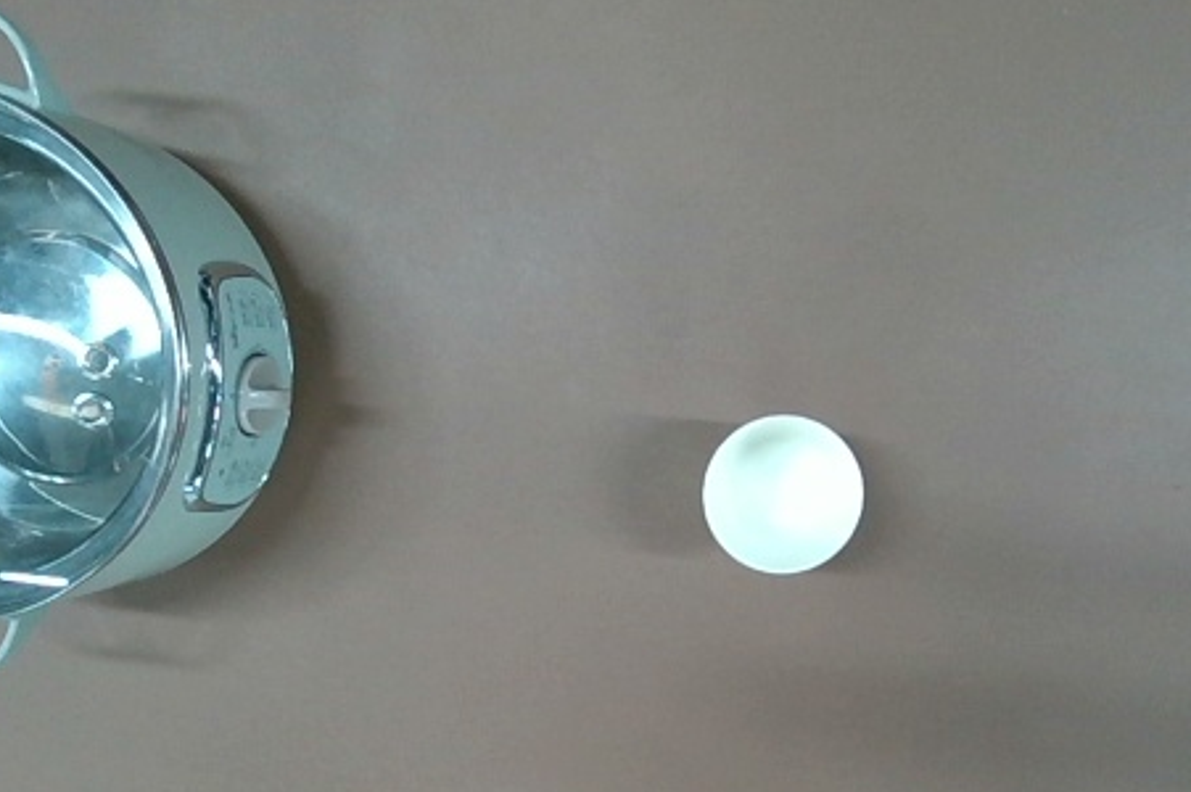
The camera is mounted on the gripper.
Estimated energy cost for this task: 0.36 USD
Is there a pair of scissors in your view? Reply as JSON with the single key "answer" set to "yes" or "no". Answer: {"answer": "no"}
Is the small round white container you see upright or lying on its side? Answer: Upright
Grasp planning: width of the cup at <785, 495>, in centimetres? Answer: 7.9
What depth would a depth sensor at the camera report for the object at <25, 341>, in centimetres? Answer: 51.4
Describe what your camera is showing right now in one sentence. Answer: A cooker with a dial and a shiny metallic interior or lid is partly visible at the left, and a small round white cup or bowl sits on a plain brownish surface.
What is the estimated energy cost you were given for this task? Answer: The estimated energy cost is 0.36 USD.
